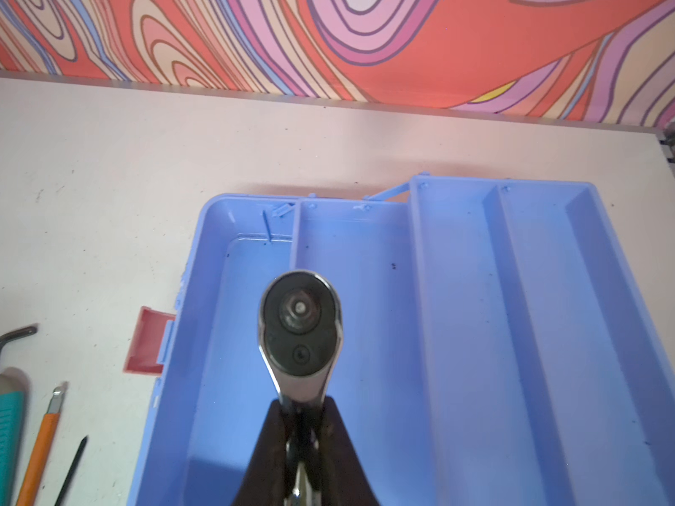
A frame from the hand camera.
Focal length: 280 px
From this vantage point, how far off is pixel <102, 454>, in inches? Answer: 9.0in
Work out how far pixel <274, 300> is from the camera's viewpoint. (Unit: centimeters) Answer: 8.7cm
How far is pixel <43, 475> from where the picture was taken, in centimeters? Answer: 21.9cm
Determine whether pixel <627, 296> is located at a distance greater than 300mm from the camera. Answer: no
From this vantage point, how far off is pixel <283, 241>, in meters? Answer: 0.325m
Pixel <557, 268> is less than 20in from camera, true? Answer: yes
